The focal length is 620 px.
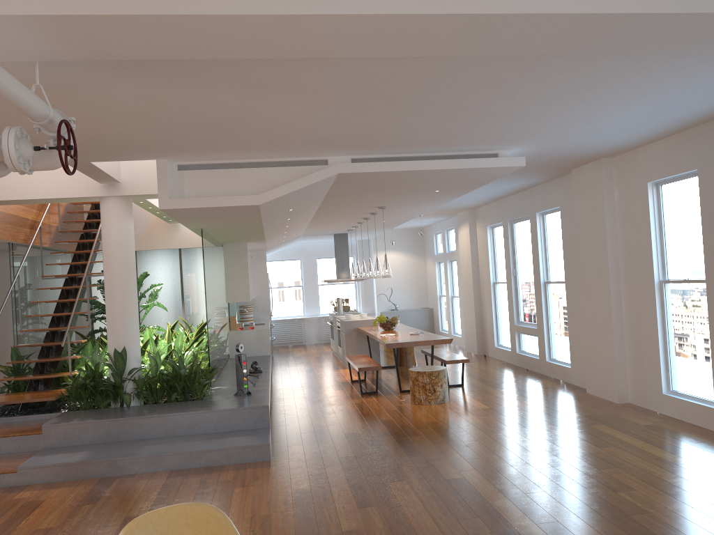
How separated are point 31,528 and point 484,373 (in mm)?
6601

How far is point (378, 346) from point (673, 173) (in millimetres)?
6055

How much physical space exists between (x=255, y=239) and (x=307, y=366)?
9.46 ft

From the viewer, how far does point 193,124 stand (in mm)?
4363

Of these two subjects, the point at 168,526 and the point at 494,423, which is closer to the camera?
the point at 168,526

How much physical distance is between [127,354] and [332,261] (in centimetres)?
951

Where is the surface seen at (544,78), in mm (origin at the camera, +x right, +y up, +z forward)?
(1157, 1166, 3809)

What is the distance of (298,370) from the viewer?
35.6ft

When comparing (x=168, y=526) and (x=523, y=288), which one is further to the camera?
(x=523, y=288)

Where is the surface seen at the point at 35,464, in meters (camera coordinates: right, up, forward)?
(-2.70, -1.66, 5.20)

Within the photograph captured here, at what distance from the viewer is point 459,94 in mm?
4037

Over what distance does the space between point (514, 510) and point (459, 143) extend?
3114 millimetres

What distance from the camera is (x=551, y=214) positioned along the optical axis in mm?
8637

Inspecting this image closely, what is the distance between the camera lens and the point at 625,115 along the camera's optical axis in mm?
4896

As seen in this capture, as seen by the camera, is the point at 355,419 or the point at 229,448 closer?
the point at 229,448

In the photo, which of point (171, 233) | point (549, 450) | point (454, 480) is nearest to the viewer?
point (454, 480)

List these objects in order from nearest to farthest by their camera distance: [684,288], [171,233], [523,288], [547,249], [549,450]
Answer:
[549,450] → [684,288] → [547,249] → [523,288] → [171,233]

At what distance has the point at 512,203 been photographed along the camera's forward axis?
9.72 meters

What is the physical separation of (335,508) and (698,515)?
88.6 inches

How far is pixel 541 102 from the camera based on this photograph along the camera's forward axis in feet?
14.3

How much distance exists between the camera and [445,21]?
2.66m

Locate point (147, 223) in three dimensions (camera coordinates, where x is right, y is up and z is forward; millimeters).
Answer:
(-3615, 752, 10668)

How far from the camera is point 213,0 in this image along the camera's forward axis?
2.45 metres
